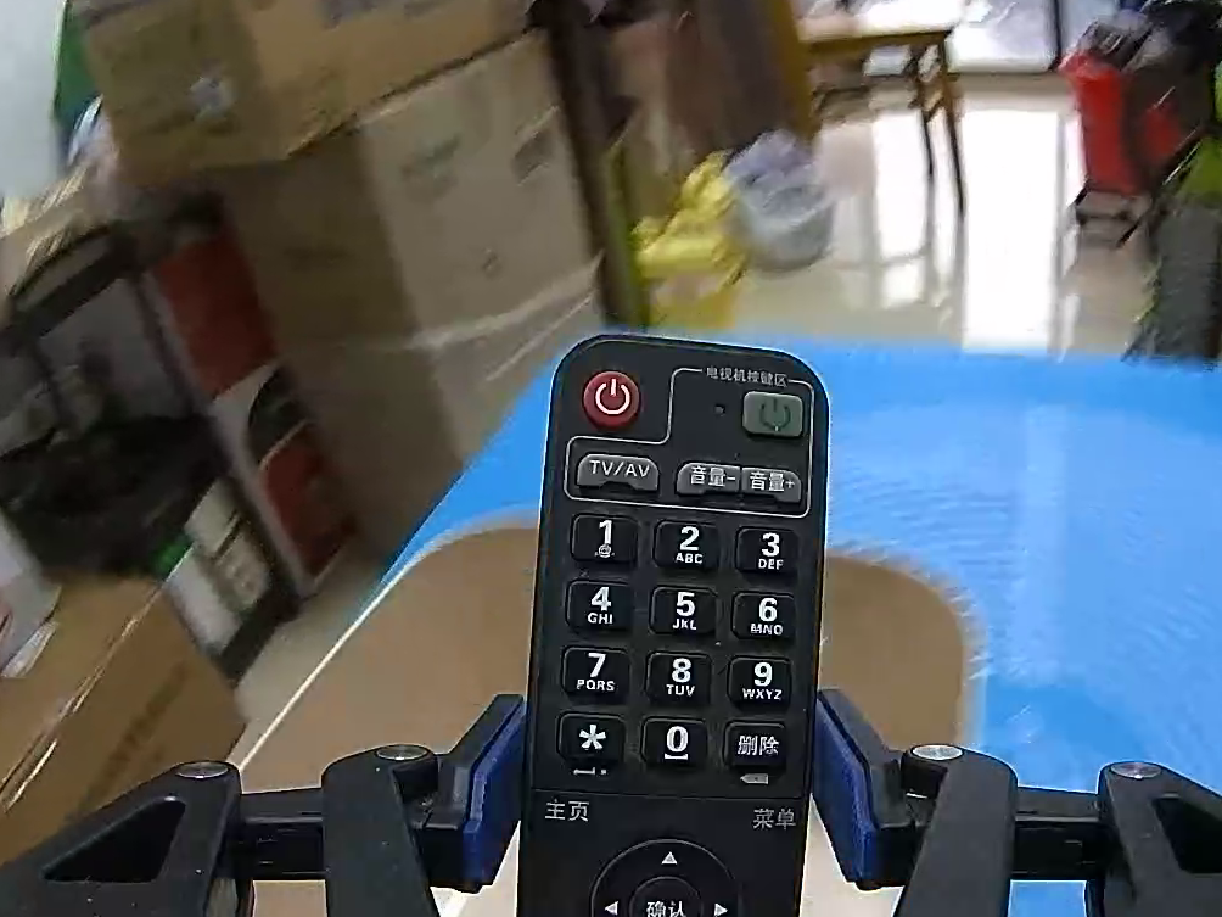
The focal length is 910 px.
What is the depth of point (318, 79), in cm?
76.6
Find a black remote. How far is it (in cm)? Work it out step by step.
Position in the image: (673, 654)
Opposite edges: (532, 645), (815, 662)
Span in pixels = sqrt((815 - 532)^2 + (662 - 645)^2) = 284 px
Real span: about 3.8 cm
Depth = focal length * real span / span in pixels = 910 * 3.8 / 284 = 12.2 cm
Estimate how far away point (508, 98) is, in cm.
103.2
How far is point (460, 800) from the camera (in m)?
0.096
